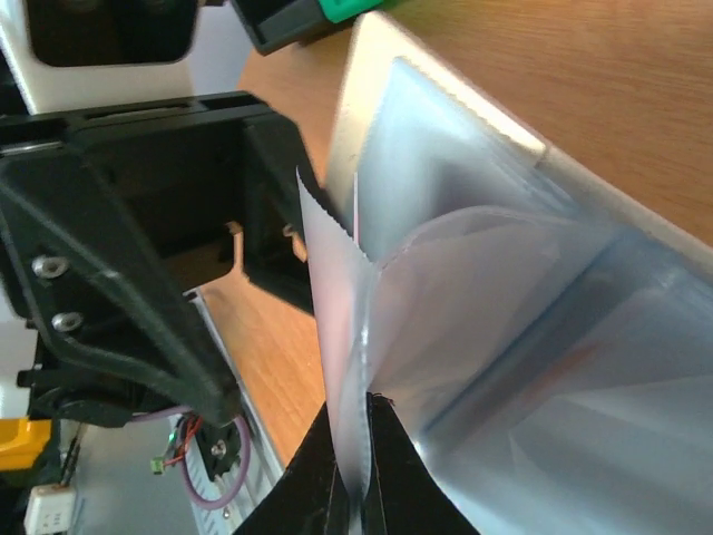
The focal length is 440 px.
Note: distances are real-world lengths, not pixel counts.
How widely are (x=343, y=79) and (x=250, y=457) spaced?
12.54 inches

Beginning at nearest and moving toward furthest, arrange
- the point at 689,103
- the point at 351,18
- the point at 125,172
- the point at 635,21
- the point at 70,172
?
the point at 70,172, the point at 125,172, the point at 689,103, the point at 635,21, the point at 351,18

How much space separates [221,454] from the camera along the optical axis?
37.2 cm

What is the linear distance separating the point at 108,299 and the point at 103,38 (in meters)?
0.074

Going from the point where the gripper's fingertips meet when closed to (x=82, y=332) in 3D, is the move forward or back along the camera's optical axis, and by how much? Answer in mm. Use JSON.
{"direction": "forward", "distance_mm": 33}

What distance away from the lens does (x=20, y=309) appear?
0.139 m

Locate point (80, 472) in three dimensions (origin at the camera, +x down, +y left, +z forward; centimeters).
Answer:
(34.9, 45.8, 72.8)

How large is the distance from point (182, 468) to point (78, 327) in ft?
1.045

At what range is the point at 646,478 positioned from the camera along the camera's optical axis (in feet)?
0.448

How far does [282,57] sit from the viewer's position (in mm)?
458

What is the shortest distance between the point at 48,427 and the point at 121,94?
80.8 centimetres

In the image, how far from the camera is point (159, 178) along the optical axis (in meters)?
0.137

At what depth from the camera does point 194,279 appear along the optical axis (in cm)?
17.3

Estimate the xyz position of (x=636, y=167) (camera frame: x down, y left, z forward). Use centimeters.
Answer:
(-4.0, -11.8, 18.1)

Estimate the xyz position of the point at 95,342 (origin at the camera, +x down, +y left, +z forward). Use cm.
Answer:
(2.3, 7.5, 12.6)

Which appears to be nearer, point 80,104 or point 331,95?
point 80,104

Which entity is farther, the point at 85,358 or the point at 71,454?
the point at 71,454

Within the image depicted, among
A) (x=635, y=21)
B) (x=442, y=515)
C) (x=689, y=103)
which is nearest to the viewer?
(x=442, y=515)

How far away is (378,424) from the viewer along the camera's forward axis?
0.250 ft

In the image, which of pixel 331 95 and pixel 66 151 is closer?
pixel 66 151

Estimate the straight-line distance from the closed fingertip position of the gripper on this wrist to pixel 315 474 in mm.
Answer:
35

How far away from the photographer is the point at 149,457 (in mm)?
518

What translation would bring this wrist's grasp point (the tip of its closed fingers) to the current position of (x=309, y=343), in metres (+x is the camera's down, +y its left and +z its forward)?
(0.026, 0.034, 0.234)

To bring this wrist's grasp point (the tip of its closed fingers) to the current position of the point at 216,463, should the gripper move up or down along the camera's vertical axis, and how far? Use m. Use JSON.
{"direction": "down", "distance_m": 0.139}

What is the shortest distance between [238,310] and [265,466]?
5.80 inches

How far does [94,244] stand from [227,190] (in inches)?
2.65

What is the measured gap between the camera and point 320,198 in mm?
139
